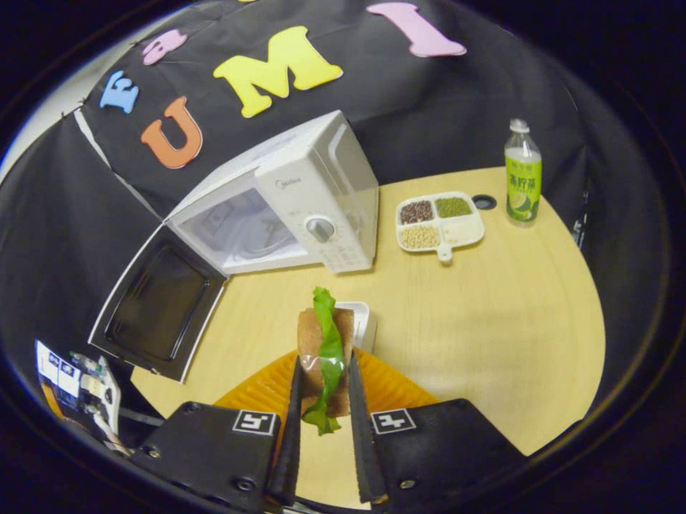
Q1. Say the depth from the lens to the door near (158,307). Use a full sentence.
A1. Along the camera's viewing axis, the door near (158,307) is 35.5 centimeters out.

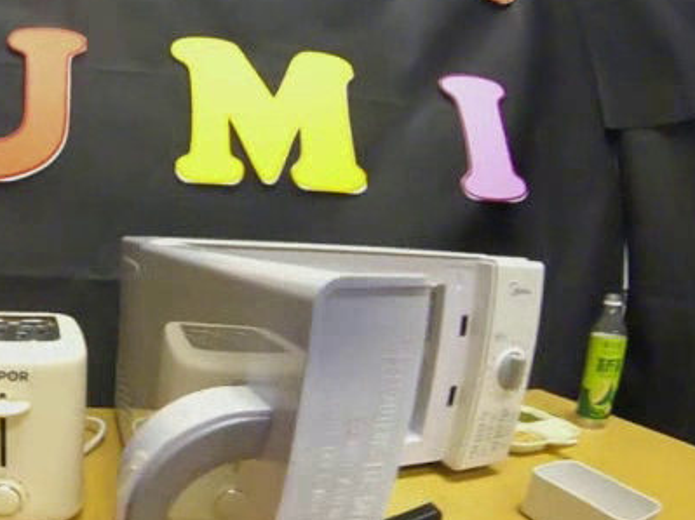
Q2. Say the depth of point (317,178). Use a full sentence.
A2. Along the camera's viewing axis, point (317,178) is 94.1 centimeters out.

